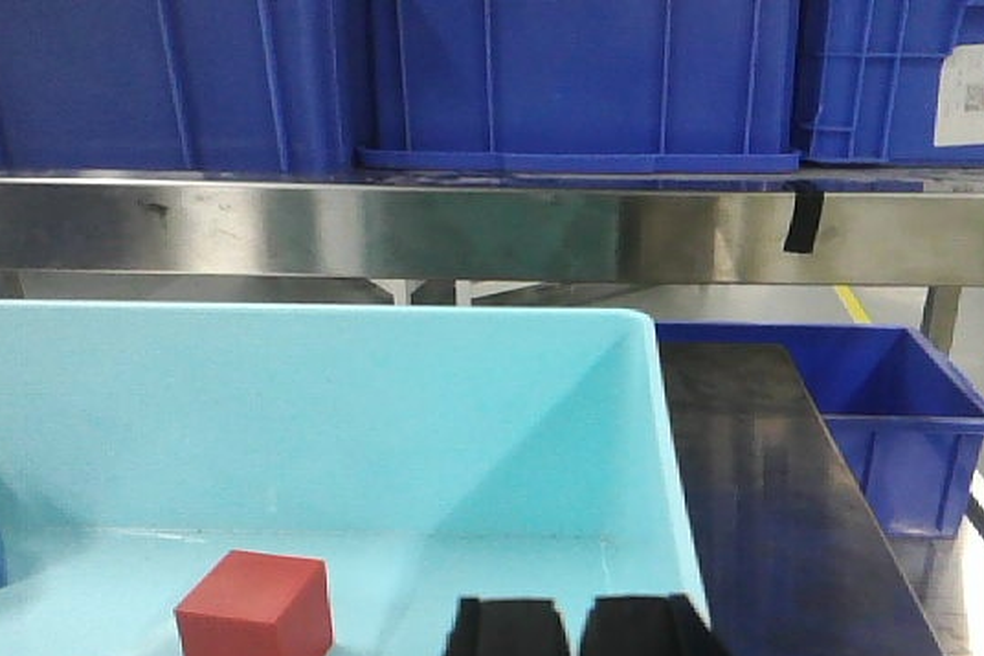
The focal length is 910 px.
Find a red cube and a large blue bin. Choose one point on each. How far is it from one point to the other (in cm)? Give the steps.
Red cube: pixel (254, 620), depth ≈ 27.1 cm
Large blue bin: pixel (928, 81), depth ≈ 72.4 cm
Gap in the image plane ≈ 49.6 cm
Depth gap = 72.4 - 27.1 = 45.3 cm
Distance = √(gap in the image plane² + depth gap²) = √(49.6² + 45.3²) = 67.2 cm
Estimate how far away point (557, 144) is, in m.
0.729
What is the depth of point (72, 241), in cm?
57.7
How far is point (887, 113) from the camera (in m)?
0.730
